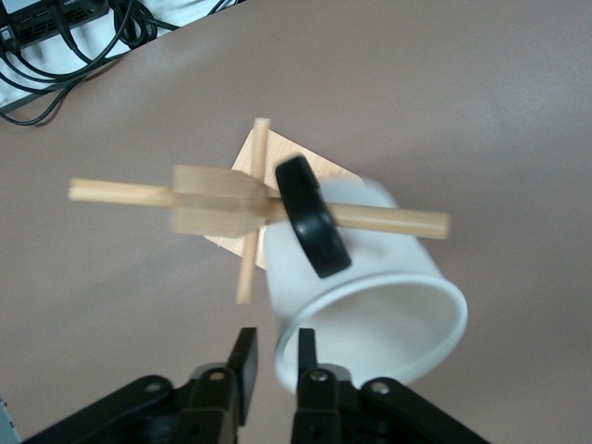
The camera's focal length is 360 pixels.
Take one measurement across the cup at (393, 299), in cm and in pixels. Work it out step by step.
Physical size ~ 9.5 cm
Edge pixels: (273, 308), (462, 294)
Size in the image = sqrt((462 - 273)**2 + (308 - 294)**2) = 190 px
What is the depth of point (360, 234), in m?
0.173
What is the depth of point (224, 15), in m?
0.461
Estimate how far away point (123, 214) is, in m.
0.475
